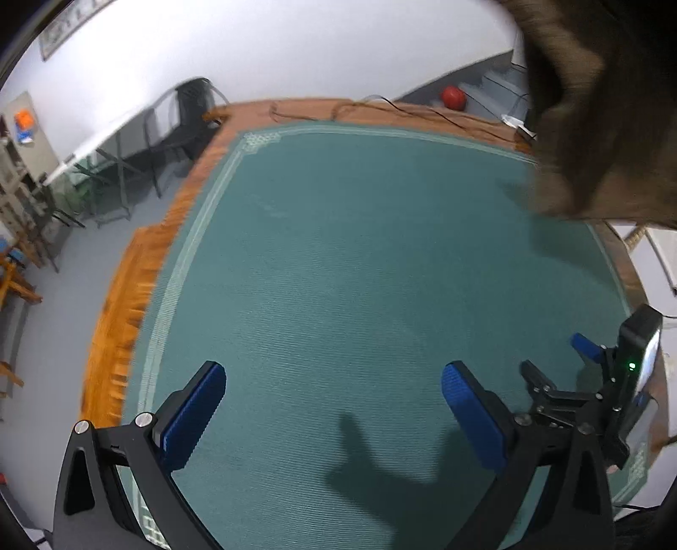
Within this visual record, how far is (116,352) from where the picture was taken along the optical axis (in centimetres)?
24.4

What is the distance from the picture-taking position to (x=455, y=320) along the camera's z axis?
230 mm

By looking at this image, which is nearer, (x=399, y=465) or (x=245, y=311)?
(x=399, y=465)

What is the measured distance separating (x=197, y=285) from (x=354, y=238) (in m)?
0.19

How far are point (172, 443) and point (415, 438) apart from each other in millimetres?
188

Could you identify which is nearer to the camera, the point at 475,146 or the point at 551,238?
the point at 551,238

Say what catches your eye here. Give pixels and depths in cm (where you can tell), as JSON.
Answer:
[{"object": "red ball", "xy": [453, 96]}, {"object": "brown garment", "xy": [593, 105]}, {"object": "wooden table", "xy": [127, 296]}, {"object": "green mat", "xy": [359, 263], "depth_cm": 26.9}]

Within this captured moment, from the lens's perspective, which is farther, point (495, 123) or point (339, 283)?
point (495, 123)

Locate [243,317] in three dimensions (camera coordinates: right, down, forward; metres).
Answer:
(-0.089, 0.030, 0.249)

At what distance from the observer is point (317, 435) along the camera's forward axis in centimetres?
19.1

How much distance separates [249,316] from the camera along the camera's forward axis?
0.820 feet

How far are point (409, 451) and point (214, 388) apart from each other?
16.8cm

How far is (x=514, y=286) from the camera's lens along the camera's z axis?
0.794 ft

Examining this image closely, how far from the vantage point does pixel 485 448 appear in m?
0.06

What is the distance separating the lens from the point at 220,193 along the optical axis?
13.74 inches

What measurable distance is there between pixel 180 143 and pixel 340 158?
4.989 feet

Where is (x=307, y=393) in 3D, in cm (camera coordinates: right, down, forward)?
(-2.2, 9.0, 21.0)

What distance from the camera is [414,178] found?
0.33 m
